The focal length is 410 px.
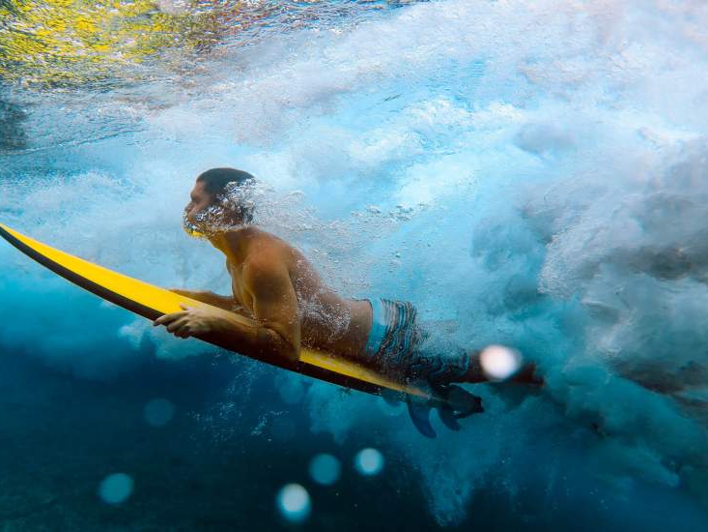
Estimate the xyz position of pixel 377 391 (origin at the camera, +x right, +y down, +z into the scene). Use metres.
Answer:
(0.21, 1.17, 3.80)

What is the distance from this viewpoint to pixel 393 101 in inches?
250

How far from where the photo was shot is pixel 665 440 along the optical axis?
206 inches

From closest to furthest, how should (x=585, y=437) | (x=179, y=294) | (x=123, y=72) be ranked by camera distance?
1. (x=179, y=294)
2. (x=123, y=72)
3. (x=585, y=437)

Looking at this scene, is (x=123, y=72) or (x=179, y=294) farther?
(x=123, y=72)

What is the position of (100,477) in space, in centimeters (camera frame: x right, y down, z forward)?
(-513, 427, 816)

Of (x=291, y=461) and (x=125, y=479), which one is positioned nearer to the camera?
(x=125, y=479)

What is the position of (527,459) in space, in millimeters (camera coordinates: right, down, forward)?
(3738, 4167, 8824)

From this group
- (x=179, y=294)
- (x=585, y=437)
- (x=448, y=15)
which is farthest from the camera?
(x=585, y=437)

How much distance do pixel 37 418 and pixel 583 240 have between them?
47.0 feet

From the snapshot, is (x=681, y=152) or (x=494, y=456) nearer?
(x=681, y=152)

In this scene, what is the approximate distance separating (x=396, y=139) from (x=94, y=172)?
6.87m

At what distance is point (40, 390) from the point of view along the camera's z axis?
13.7 meters

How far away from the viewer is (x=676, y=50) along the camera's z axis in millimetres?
4041

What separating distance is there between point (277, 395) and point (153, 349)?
5.49 m

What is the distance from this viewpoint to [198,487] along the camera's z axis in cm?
789

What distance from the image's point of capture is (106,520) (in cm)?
670

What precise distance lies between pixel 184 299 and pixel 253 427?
537 inches

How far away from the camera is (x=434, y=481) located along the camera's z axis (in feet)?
26.8

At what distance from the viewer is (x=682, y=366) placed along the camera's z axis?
3.78m

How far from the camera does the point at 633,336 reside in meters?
3.91

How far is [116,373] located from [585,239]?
59.3ft

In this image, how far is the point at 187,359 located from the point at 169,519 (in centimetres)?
1088
